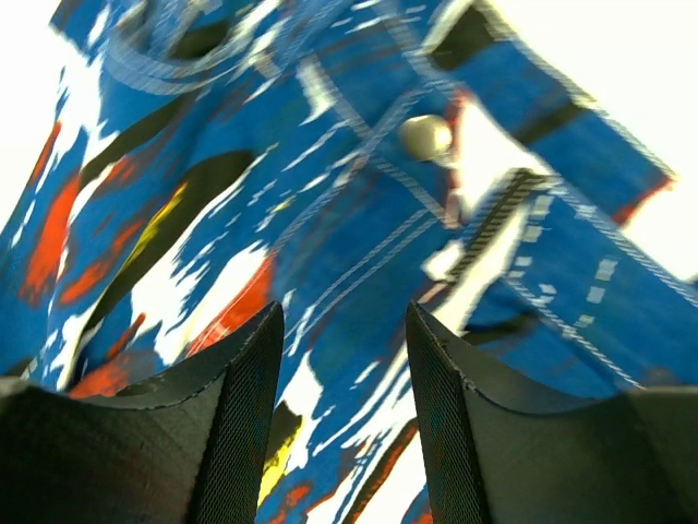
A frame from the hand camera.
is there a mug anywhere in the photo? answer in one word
no

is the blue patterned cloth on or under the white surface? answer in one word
on

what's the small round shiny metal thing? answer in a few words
a metal button

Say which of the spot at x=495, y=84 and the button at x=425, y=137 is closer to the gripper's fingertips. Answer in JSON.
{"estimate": "button"}

